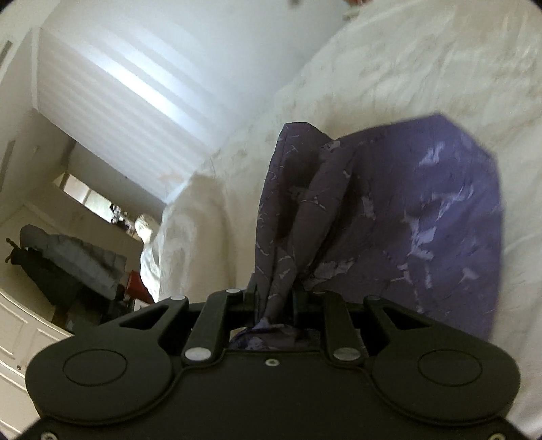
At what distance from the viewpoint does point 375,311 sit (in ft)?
0.256

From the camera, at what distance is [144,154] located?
1.600 metres

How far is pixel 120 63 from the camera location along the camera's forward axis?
1048 millimetres

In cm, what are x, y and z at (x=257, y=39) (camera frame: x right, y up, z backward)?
(-8.6, 103.4, -111.5)

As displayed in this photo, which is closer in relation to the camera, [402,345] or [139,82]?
[402,345]

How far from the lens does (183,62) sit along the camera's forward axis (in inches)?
43.66

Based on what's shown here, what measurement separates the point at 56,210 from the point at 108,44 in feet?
5.580

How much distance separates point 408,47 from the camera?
38.1cm

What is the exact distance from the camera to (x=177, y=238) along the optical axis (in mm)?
474

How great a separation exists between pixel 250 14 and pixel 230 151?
1011mm

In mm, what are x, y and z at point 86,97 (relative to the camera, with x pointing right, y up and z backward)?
(-1280, 880, -1200)

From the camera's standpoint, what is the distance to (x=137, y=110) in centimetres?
131.3

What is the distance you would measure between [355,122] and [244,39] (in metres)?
1.155

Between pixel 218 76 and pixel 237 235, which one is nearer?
pixel 237 235

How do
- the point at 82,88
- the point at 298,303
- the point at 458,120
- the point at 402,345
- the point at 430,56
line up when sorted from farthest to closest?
the point at 82,88, the point at 430,56, the point at 458,120, the point at 298,303, the point at 402,345

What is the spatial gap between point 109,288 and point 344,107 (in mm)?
1748

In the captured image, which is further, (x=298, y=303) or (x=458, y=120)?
(x=458, y=120)

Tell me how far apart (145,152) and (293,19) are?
4.344 feet

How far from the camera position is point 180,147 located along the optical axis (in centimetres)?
151.4

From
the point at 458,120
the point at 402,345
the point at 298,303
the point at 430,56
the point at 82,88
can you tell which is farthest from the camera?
the point at 82,88

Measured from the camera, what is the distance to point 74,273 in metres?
1.306

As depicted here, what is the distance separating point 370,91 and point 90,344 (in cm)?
50.6

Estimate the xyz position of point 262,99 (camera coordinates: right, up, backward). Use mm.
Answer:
(-63, 725, -1308)
